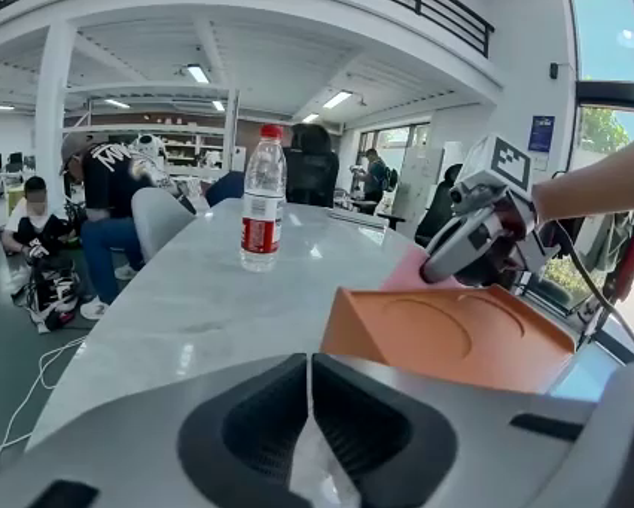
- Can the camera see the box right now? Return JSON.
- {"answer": true}
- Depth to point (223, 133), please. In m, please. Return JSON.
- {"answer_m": 1.81}
